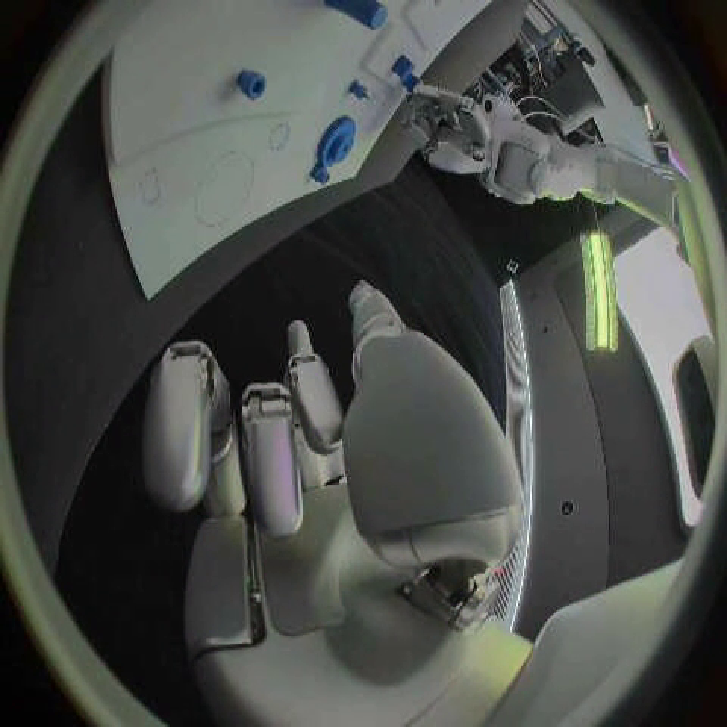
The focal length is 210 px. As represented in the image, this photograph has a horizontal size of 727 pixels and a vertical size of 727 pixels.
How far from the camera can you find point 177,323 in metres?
0.198

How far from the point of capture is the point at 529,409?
4.808 feet

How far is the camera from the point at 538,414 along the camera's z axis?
4.515 ft

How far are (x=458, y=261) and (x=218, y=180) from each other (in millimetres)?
1916

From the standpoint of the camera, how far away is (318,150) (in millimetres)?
198

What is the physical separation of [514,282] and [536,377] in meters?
1.346

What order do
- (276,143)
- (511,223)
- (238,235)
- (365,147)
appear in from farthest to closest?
1. (511,223)
2. (365,147)
3. (238,235)
4. (276,143)

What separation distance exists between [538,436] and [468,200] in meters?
2.170

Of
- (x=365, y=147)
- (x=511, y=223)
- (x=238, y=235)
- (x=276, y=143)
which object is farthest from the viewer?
(x=511, y=223)

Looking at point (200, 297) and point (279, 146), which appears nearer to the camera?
point (279, 146)

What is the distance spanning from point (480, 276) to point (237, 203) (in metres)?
2.445

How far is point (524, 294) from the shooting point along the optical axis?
203.6 centimetres

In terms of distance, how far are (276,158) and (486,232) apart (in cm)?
284.4

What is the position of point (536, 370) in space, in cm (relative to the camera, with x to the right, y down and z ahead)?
(174.7, 5.7, 154.9)

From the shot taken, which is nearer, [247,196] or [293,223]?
[247,196]

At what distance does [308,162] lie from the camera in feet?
0.677

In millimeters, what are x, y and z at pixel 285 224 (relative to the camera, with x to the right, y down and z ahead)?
(-120, -185, 302)

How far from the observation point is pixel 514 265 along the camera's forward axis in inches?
87.16

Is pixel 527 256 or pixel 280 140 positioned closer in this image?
pixel 280 140

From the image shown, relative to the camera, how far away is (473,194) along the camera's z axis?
6.178 ft

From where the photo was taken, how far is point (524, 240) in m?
1.927

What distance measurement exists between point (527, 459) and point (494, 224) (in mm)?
2160

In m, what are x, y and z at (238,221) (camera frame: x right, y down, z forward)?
(-0.128, -0.122, 0.180)
